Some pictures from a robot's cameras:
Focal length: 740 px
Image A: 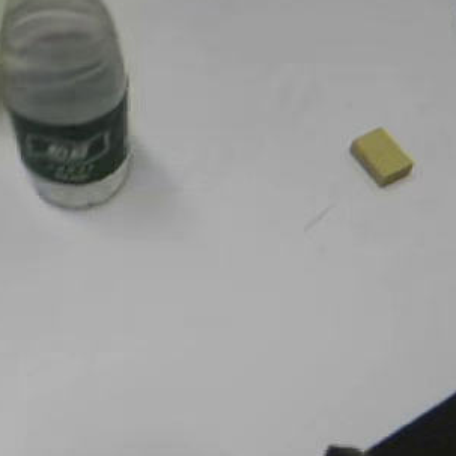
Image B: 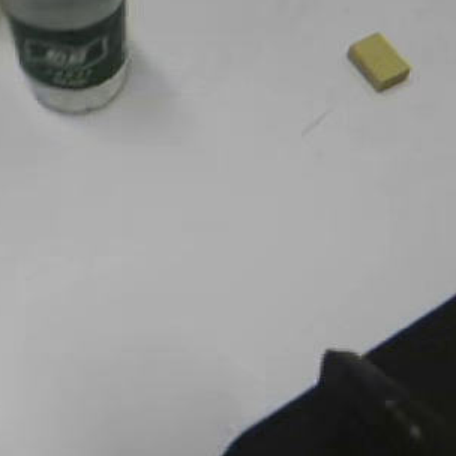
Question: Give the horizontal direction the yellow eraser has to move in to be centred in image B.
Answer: left

